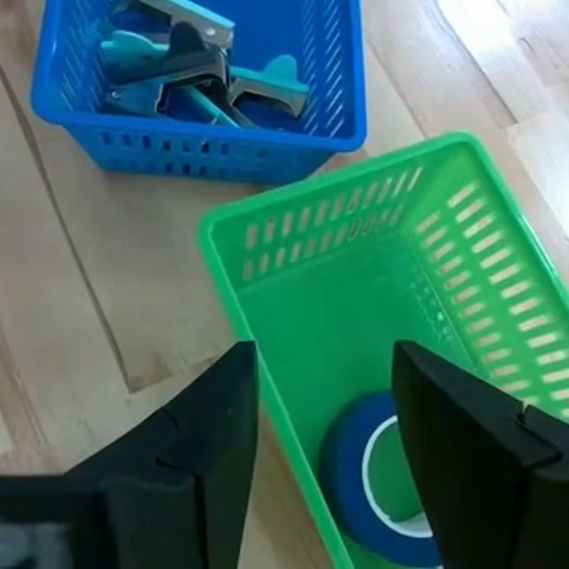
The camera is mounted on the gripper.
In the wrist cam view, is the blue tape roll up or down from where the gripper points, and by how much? 2.8 inches down
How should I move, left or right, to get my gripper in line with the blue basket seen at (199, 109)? Left
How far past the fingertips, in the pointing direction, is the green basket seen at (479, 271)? Approx. 4.0 inches
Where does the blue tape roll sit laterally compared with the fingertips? 0.6 inches right
